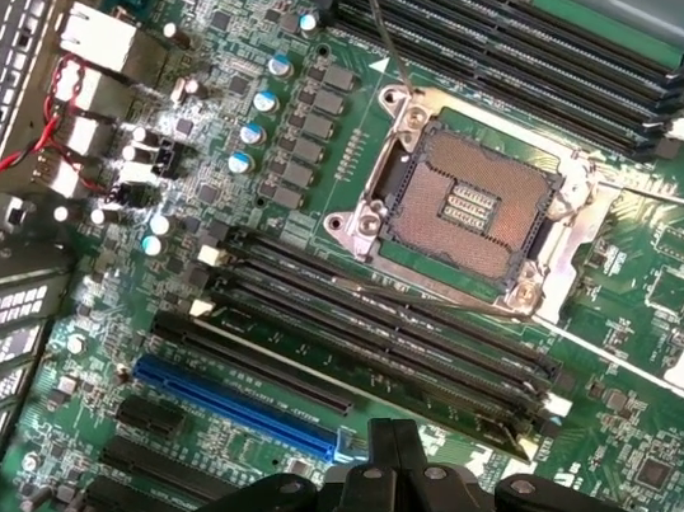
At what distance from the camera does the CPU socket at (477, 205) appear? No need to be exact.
About 21 centimetres
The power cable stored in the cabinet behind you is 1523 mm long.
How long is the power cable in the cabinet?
1523 mm
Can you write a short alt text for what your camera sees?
A green computer motherboard with an empty CPU socket, seen from above a black robot gripper.
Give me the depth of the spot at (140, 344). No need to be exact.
About 22 centimetres
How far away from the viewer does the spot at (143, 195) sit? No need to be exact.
About 21 centimetres
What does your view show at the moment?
I see a green circuit board with an uncovered processor socket, rows of long black slots, one blue slot, and red and black wires at the left, with my black gripper at the bottom edge.
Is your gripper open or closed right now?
My gripper looks closed.
